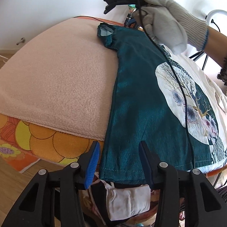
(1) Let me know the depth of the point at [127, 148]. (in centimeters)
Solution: Roughly 12.7 cm.
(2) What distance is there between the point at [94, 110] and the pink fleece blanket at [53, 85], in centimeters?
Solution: Around 7.7 cm.
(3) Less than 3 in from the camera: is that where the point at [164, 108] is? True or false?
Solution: false
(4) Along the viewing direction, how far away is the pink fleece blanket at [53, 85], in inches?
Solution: 5.9 in from the camera.
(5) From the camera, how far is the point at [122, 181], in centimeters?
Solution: That's 10.8 cm.
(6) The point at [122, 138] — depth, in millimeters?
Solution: It's 132 mm away.
